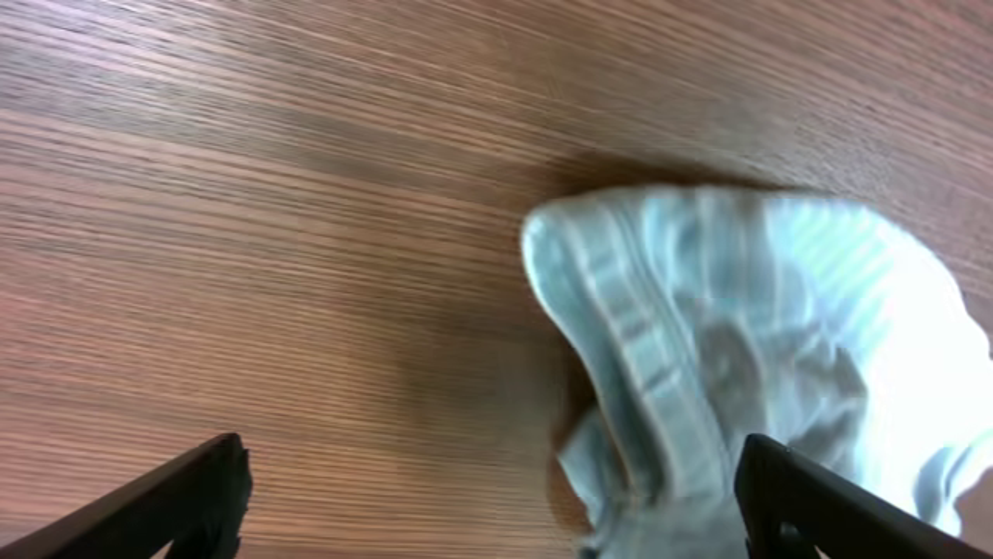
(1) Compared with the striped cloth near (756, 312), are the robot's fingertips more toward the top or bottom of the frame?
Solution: bottom
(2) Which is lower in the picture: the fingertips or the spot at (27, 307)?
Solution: the fingertips
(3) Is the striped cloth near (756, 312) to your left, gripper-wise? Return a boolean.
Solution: false
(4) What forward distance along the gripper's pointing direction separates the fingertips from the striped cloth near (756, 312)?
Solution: 8.4 cm
